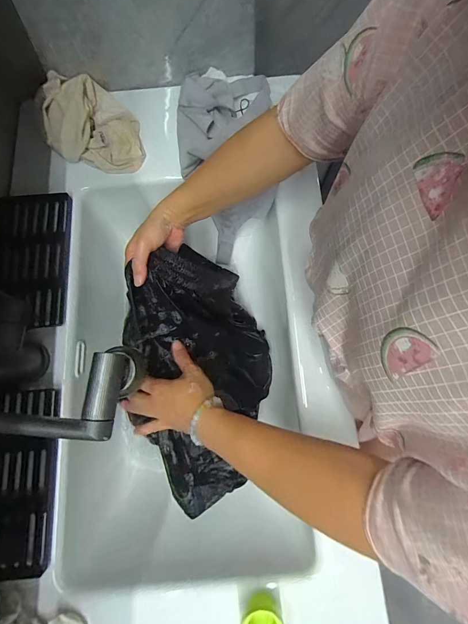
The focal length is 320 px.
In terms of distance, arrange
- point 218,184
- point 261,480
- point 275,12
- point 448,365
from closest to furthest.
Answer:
point 448,365 < point 261,480 < point 218,184 < point 275,12

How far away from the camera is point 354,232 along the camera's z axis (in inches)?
9.05

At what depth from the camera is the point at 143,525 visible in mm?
496

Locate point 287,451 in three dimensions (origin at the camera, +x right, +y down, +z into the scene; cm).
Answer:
(5.3, 13.4, 33.7)

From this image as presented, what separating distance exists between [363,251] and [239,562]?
0.44m

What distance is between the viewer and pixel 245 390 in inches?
20.40

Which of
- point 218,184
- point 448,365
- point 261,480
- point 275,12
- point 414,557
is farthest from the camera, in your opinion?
point 275,12

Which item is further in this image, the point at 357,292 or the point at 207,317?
the point at 207,317

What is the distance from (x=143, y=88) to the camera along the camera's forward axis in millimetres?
513

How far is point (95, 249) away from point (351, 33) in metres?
0.47

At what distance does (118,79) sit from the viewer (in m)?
0.49

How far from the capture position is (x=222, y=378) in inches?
19.94

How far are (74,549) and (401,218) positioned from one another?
0.54 m

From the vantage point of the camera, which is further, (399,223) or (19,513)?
(19,513)

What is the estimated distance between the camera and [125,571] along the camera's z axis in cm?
44.3

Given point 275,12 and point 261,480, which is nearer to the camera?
point 261,480

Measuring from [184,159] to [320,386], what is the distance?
38.3cm

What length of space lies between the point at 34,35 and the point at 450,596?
725mm

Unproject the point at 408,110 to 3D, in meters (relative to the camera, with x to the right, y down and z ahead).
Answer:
(0.115, -0.134, 0.195)

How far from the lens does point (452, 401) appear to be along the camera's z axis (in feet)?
0.60

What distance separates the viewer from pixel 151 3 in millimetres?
384

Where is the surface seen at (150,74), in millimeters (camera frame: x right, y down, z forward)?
(-140, -400, 490)

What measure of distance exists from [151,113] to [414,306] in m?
0.58
